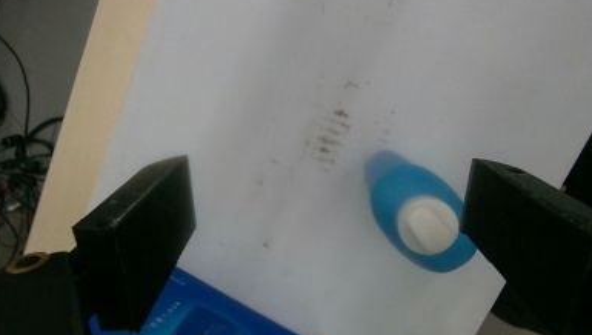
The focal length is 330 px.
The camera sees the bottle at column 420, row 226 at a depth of 18.5 cm.
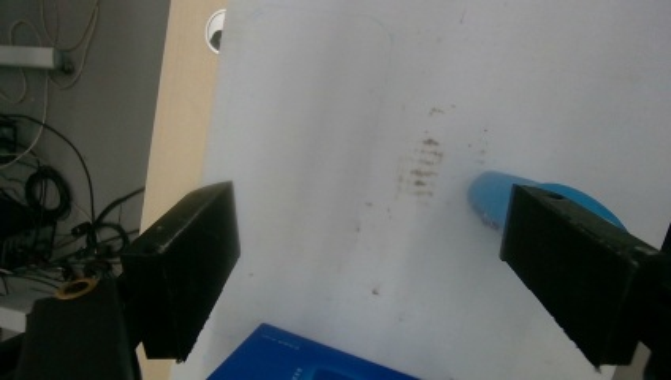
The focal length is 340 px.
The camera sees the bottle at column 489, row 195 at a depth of 28.4 cm.
